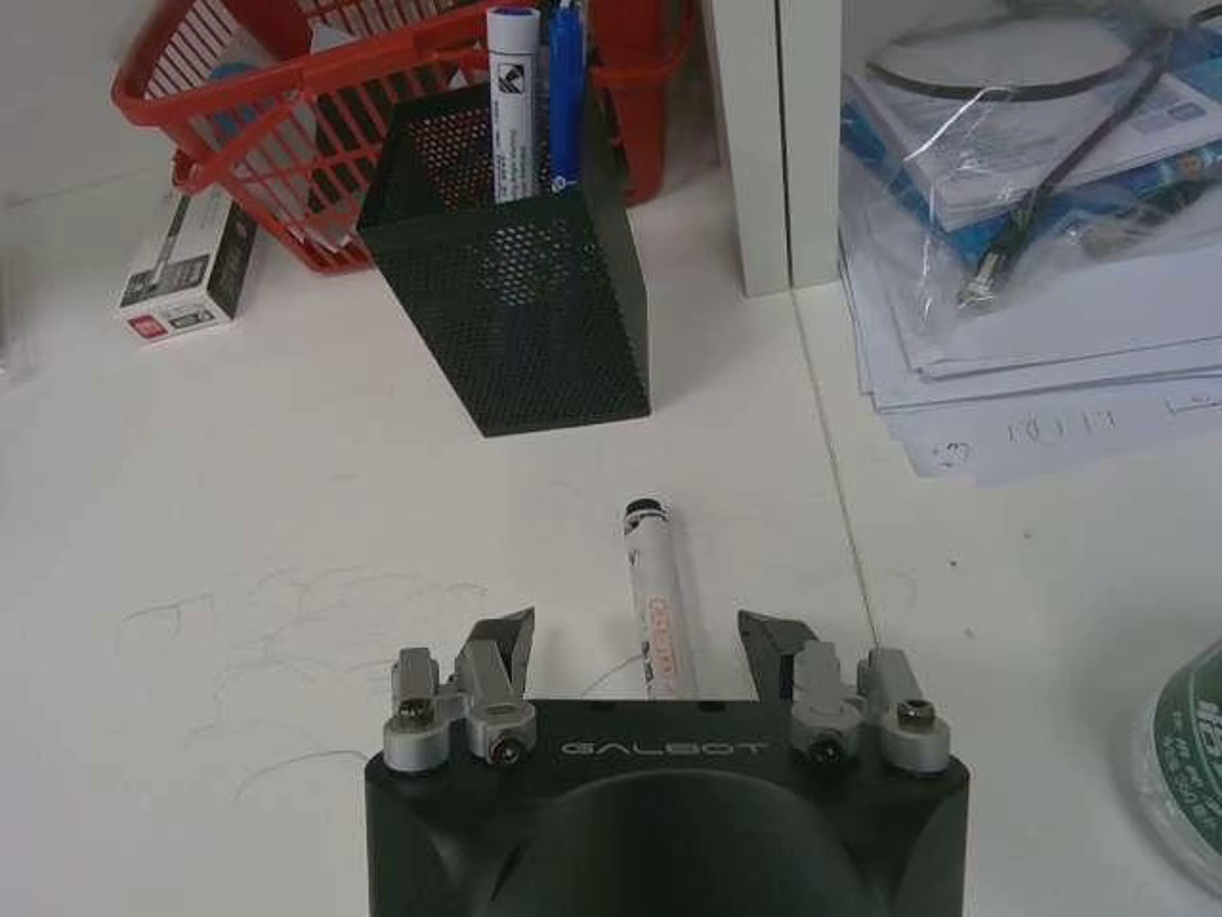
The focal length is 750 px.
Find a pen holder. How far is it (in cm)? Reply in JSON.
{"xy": [524, 291], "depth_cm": 24.4}
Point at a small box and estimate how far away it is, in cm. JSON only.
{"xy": [188, 266], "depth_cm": 39.6}
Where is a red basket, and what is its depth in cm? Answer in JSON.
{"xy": [291, 132], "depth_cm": 31.3}
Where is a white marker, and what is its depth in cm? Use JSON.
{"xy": [646, 526], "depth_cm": 25.5}
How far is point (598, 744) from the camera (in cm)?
12.6
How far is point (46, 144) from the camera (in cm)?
50.0
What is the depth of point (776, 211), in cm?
28.2
